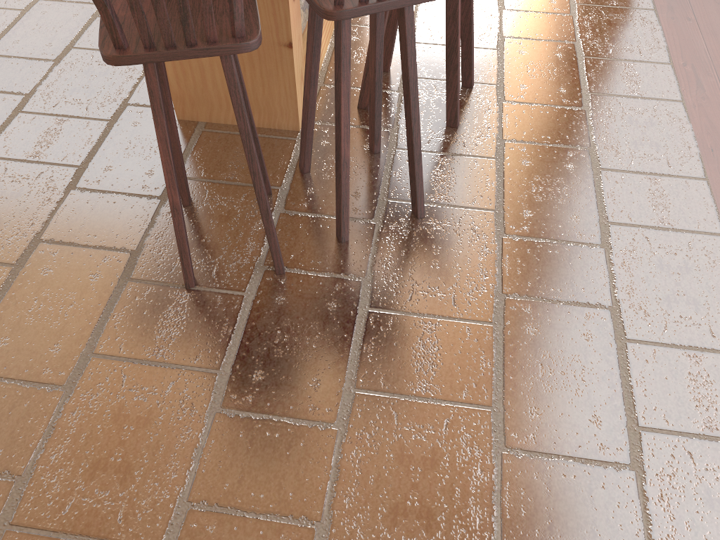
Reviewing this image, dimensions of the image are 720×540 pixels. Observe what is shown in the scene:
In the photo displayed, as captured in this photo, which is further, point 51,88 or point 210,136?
point 51,88

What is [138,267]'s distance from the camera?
7.04ft

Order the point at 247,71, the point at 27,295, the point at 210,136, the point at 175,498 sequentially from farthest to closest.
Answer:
the point at 210,136, the point at 247,71, the point at 27,295, the point at 175,498

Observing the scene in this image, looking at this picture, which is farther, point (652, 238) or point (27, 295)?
point (652, 238)

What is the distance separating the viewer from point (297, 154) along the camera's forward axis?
2.53 m

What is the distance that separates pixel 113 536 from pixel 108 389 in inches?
17.1

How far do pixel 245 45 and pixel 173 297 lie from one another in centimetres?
92

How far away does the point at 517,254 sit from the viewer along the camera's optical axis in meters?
2.19

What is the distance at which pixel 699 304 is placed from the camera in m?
2.06

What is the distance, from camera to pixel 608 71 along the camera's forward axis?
2.92m

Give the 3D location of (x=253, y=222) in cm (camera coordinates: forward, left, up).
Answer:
(228, 39, 17)

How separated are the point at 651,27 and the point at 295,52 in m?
1.94

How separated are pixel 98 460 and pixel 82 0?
2.66 meters

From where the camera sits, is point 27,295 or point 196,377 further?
point 27,295

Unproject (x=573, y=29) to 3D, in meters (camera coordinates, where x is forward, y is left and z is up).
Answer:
(3.16, -1.08, 1.22)

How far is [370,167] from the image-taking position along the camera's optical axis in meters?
2.48

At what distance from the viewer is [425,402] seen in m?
1.82

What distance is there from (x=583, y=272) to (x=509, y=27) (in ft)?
5.28

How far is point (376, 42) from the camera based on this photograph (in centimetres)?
206

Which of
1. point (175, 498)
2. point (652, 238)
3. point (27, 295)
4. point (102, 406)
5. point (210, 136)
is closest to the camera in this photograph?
point (175, 498)

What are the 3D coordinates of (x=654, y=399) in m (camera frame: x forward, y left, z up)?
(1.83, -0.86, -0.38)

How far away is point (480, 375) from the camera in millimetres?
1883

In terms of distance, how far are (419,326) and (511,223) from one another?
584 mm
